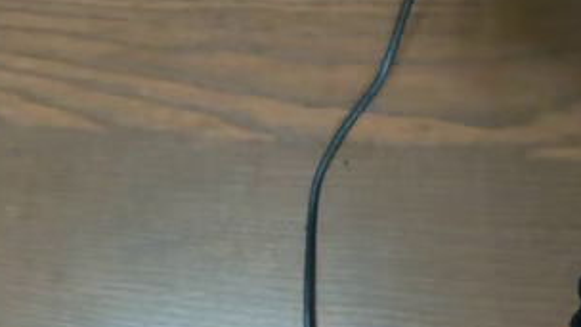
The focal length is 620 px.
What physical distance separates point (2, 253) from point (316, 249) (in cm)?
19.1

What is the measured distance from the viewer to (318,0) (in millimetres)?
362

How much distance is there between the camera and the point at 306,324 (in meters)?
0.341

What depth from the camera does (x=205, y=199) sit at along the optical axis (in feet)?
1.173

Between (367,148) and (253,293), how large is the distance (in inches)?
4.04

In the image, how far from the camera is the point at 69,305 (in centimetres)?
36.0

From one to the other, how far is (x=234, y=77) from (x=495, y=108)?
147mm

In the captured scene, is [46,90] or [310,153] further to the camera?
[46,90]

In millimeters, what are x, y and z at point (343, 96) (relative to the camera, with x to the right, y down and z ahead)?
(29, -38, 354)

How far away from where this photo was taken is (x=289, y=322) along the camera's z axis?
1.128ft

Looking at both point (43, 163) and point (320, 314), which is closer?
point (320, 314)

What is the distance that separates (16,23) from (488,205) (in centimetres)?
30.7

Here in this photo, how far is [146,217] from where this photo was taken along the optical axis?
14.21 inches

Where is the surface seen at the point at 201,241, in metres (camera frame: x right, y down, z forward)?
(-0.051, 0.044, 0.355)

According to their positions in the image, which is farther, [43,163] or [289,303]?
[43,163]

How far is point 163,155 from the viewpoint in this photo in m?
0.364

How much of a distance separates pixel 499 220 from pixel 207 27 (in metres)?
0.198

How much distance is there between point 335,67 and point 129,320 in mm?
187

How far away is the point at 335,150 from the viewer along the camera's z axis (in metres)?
0.350

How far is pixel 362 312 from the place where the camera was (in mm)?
340

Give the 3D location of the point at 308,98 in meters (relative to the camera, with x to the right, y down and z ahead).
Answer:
(0.010, -0.038, 0.357)
